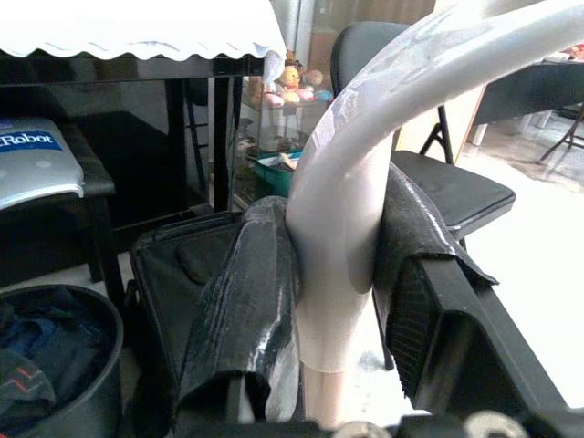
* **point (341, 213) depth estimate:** 6.9 cm
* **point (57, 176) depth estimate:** 56.0 cm
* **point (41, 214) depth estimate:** 60.6 cm
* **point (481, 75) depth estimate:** 6.3 cm
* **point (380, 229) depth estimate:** 7.7 cm
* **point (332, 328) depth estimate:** 9.5 cm
